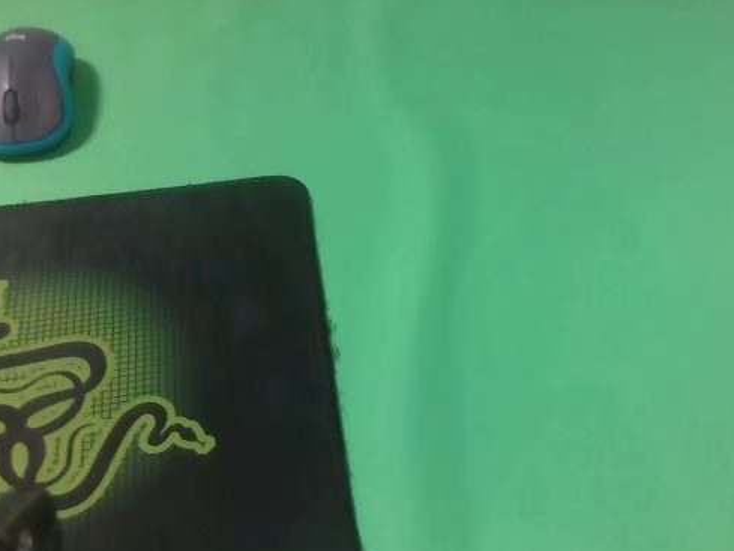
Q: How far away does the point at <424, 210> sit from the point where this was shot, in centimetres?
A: 49.8 centimeters.
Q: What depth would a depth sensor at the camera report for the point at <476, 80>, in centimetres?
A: 57.2 centimeters.
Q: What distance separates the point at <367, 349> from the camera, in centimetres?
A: 43.7 centimeters.
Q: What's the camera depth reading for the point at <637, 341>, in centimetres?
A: 43.9 centimeters.
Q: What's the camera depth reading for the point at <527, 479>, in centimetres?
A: 39.2 centimeters.
